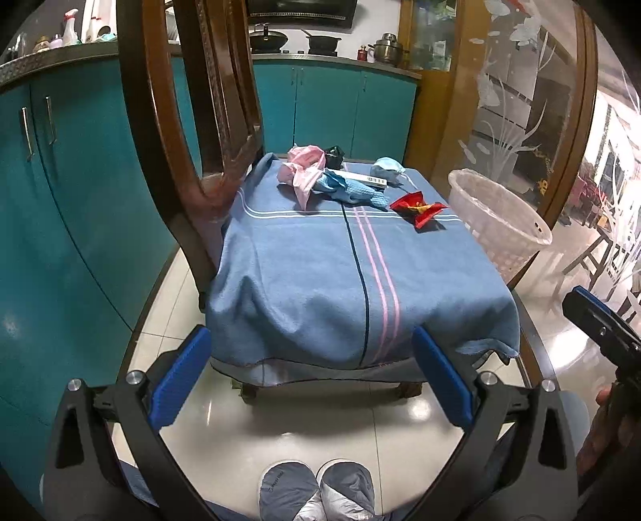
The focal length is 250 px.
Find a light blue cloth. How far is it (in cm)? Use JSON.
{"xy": [348, 190], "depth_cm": 39.3}
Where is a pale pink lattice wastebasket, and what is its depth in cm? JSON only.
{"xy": [510, 232], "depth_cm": 32.3}
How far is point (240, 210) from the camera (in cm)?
34.5
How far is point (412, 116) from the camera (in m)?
1.517
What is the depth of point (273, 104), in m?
1.438
